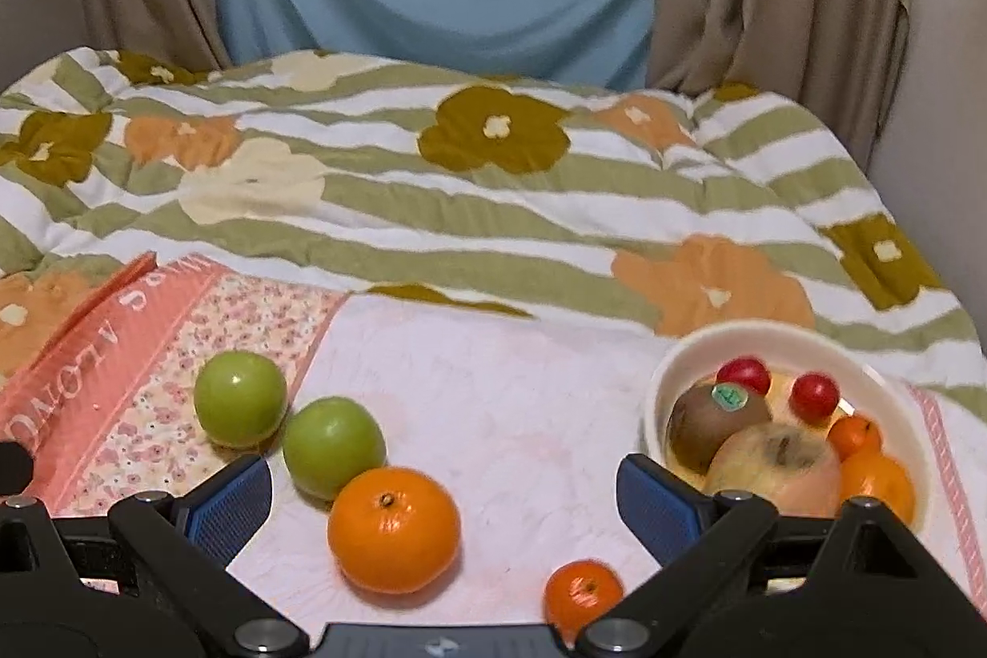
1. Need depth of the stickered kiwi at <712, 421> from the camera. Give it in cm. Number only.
29.2
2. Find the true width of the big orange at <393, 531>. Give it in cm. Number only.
6.0
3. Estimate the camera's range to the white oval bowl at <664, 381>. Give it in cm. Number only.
32.7
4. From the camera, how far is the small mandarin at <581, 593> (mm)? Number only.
238
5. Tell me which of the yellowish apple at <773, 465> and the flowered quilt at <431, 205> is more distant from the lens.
flowered quilt
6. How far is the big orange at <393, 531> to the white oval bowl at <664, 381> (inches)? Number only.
7.0
